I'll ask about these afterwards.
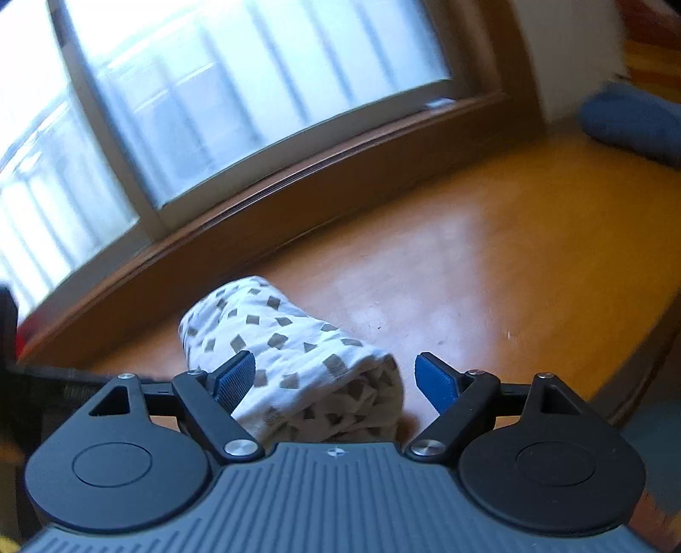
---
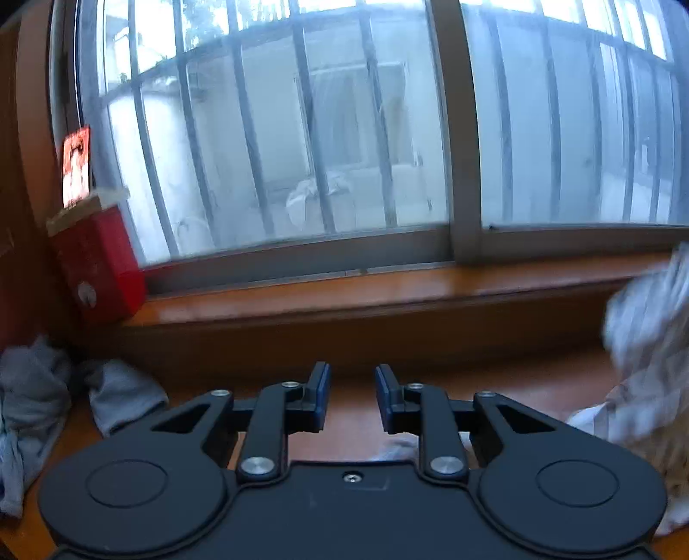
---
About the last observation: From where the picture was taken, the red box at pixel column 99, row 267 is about 405 mm away.
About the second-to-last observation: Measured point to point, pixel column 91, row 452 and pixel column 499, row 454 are 84 mm apart.
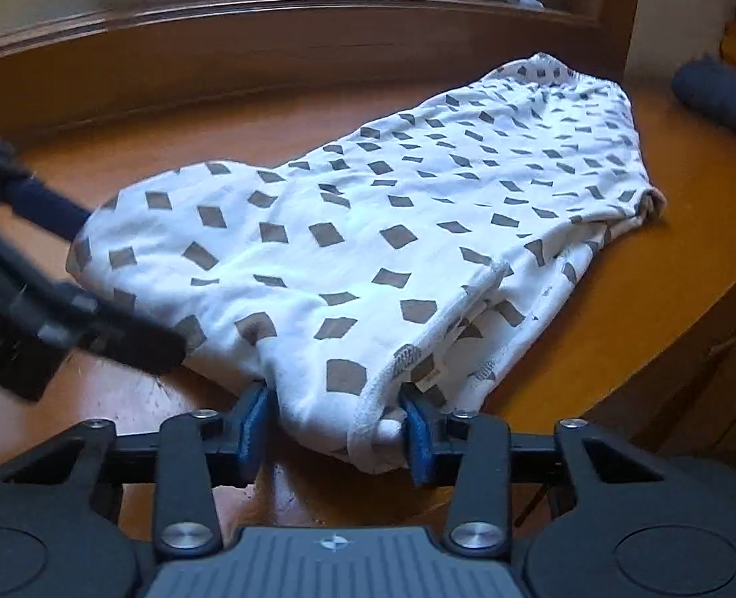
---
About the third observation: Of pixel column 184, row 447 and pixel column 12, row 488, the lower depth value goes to pixel column 12, row 488.
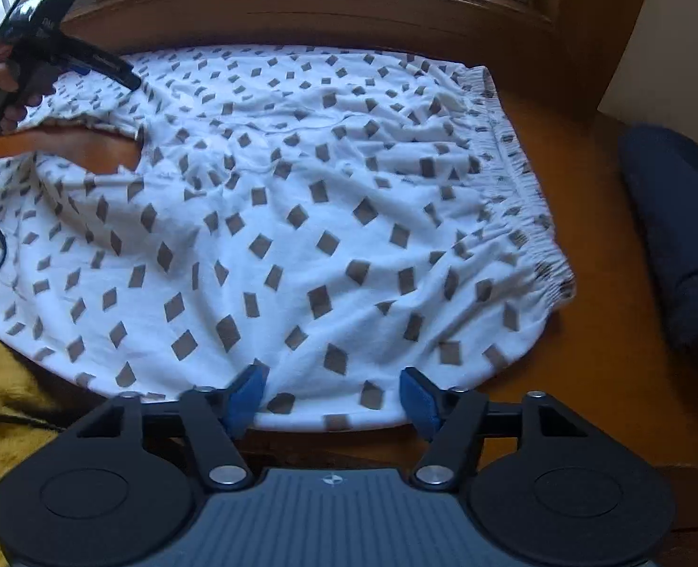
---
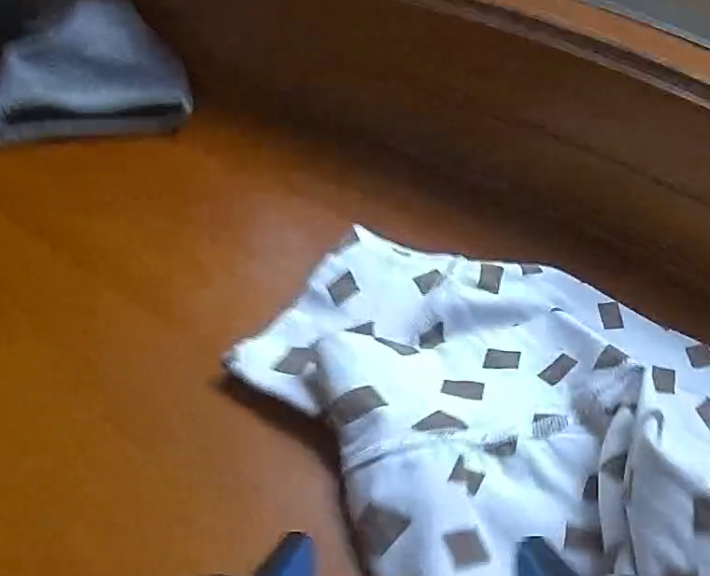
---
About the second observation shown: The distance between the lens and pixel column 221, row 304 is 456 mm.
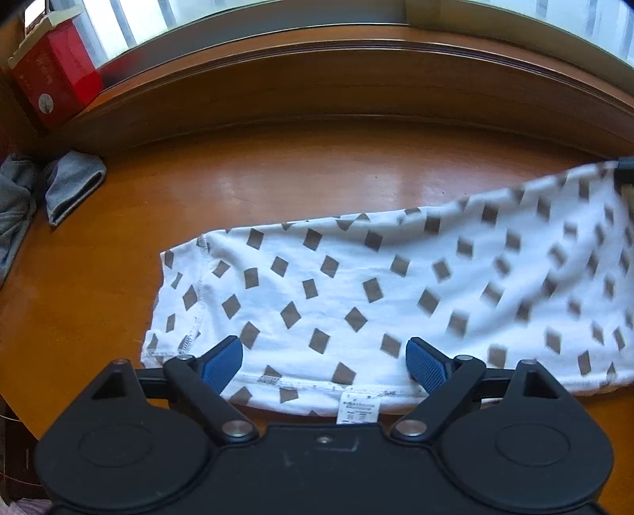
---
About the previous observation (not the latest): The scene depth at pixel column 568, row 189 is 320 mm.
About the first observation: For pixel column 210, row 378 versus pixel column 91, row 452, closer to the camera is pixel column 91, row 452.
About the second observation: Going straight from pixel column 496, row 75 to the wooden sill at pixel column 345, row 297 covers 396 mm.
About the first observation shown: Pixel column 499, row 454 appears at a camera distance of 50 mm.
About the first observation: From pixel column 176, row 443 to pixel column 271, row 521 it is 29 mm.
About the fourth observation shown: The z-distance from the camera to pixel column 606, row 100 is 343 mm.
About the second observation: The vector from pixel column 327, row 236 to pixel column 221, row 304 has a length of 201 mm.
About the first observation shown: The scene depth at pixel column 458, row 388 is 93 mm.
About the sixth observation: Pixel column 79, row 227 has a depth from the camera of 305 mm.
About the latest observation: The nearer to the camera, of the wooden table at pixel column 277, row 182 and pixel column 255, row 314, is pixel column 255, row 314.
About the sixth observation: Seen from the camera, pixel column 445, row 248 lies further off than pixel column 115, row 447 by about 142 mm.
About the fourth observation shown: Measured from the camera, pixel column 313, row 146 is 238 mm away.
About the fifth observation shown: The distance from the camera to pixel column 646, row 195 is 298 mm.
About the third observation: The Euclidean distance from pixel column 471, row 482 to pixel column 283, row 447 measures 98 mm.
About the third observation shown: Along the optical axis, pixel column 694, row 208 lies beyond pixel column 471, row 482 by 258 mm.
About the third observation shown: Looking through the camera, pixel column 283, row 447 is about 159 mm away.
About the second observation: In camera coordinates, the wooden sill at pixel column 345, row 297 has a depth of 426 mm.
